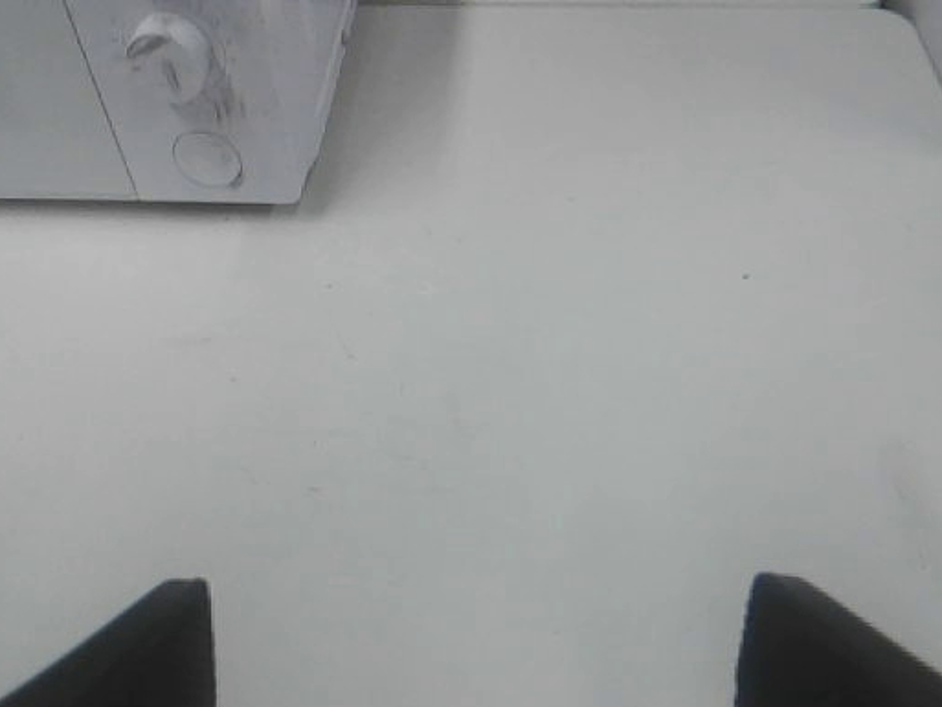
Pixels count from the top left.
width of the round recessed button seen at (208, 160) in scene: 35 millimeters
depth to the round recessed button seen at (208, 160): 497 millimeters
